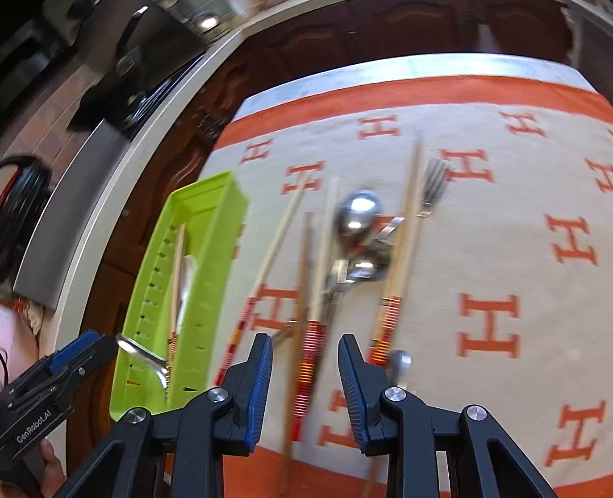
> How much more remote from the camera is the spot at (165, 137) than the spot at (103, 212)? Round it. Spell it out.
Five inches.
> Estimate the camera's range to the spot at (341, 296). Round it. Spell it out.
Eight inches.
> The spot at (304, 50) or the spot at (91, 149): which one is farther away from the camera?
The spot at (304, 50).
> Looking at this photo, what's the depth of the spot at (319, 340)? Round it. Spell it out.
Eight inches.
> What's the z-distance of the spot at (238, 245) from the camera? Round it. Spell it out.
Twelve inches.
